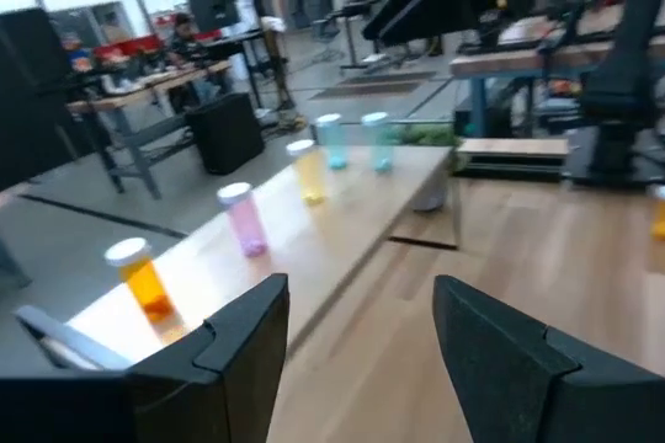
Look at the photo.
The straight-line distance between the gripper tips and the pink bottle at (235, 196) is 23.4 cm.
The yellow bottle at (128, 256) is located 21.8 cm from the end effector's fingertips.
